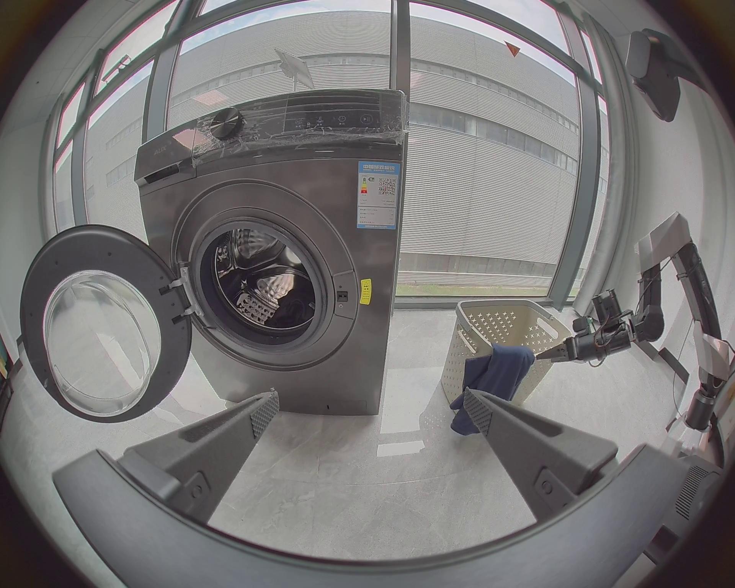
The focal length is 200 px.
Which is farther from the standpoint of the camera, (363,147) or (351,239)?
(351,239)

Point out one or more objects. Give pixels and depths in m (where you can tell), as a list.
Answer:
- navy blue garment (493, 371): 0.412 m
- drum (263, 288)

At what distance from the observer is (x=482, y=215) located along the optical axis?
1066 millimetres

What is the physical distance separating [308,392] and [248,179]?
1.795 feet

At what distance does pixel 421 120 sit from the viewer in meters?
0.819

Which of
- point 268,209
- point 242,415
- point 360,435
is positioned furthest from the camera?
point 360,435

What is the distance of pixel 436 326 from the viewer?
108.8 centimetres

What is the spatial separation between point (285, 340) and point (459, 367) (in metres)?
0.527

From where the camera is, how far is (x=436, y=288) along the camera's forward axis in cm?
128.2

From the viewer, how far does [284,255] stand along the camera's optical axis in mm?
630

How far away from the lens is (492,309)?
650 mm

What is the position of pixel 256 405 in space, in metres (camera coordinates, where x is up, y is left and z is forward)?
(-0.053, 0.052, 0.079)

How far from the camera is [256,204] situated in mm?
309

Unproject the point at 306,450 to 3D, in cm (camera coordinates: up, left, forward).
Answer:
(-47.6, 18.4, 49.0)

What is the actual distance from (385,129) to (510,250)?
52.92 inches

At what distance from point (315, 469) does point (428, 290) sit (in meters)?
1.134

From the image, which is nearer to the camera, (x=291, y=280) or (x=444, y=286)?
(x=291, y=280)

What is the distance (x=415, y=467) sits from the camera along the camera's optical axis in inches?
17.76
